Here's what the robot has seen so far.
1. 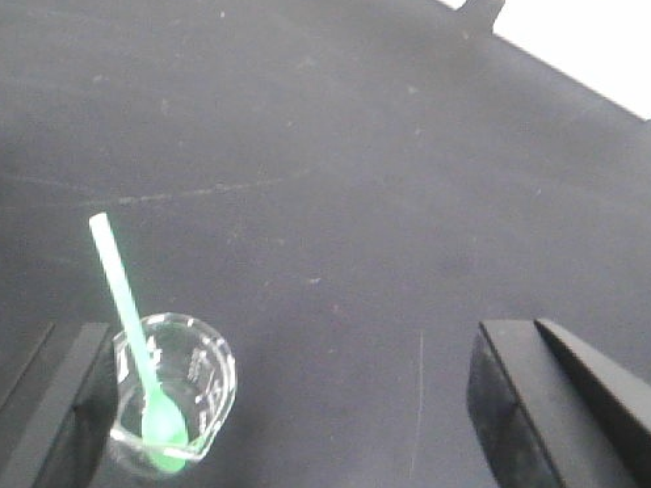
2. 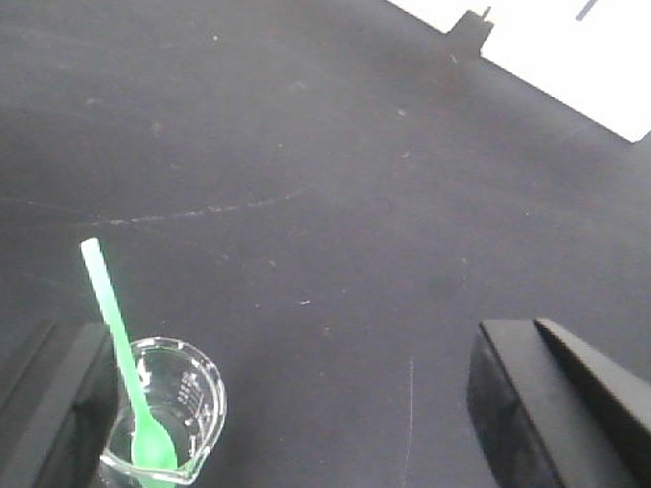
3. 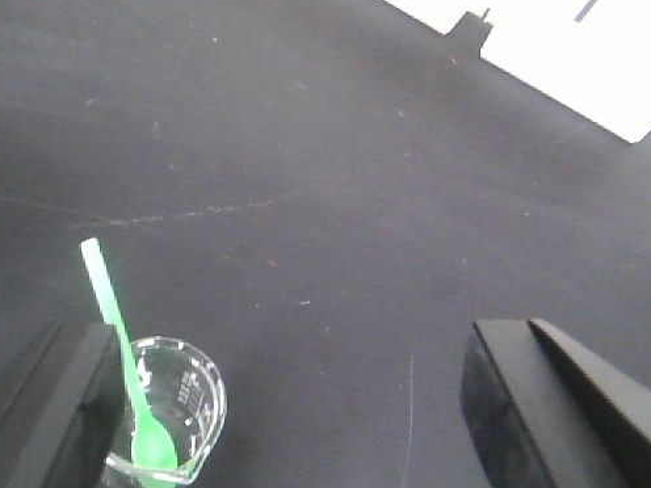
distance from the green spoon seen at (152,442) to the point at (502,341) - 18.5 cm
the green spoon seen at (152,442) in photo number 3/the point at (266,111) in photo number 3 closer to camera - the green spoon seen at (152,442) in photo number 3
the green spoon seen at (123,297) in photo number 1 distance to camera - 23.1 cm
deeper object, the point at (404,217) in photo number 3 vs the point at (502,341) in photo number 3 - the point at (404,217) in photo number 3
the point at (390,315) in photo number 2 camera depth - 36.0 cm
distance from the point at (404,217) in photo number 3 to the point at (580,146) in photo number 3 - 17.0 cm
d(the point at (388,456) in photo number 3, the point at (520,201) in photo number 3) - 20.1 cm
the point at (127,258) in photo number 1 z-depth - 32.5 cm
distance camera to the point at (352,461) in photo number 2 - 31.2 cm
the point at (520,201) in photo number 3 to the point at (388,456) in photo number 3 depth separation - 11.8 cm
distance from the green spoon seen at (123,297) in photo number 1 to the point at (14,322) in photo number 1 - 9.6 cm
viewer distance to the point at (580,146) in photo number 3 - 48.4 cm
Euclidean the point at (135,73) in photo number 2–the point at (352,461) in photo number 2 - 26.5 cm
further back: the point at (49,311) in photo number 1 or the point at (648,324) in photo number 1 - the point at (648,324) in photo number 1
